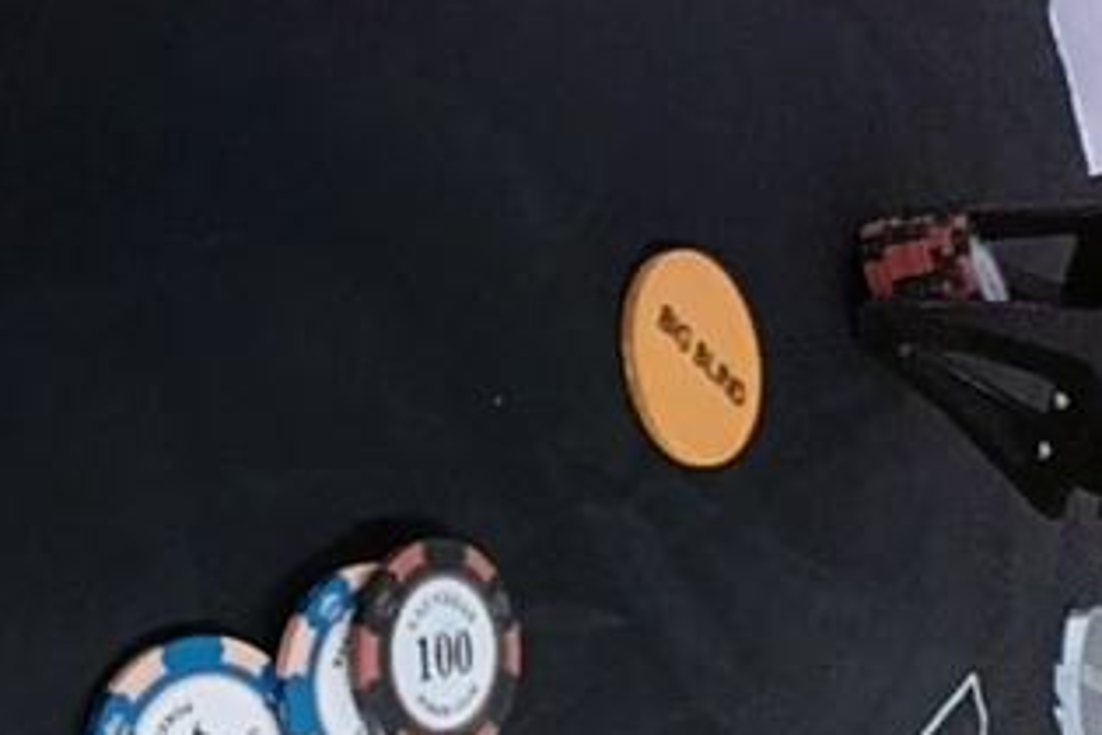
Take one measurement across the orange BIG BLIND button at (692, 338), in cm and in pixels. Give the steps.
Real span ≈ 5.0 cm
Endpoints: (692, 250), (692, 467)
Apparent span = 467 - 250 = 217 px
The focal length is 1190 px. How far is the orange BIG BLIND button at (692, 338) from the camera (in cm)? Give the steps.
Distance from the camera = focal length × real span / apparent span = 1190 × 5.0 / 217 = 27.4 cm
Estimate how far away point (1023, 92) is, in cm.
45.2
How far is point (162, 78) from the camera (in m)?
0.181
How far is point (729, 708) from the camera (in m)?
0.262
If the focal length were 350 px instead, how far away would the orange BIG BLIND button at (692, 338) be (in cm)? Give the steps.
Distance from the camera = focal length × real span / apparent span = 350 × 5.0 / 217 = 8.1 cm
